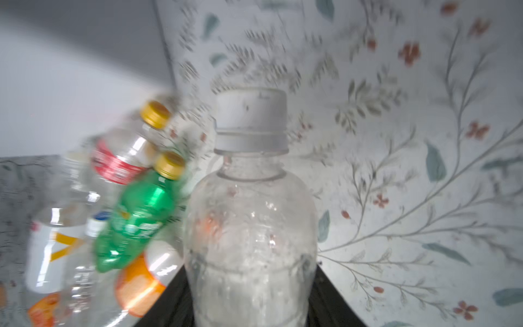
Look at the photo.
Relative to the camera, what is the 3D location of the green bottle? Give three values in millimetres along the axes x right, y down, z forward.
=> (-115, 48, 199)
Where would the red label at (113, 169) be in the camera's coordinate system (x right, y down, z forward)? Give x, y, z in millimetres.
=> (-157, 11, 207)
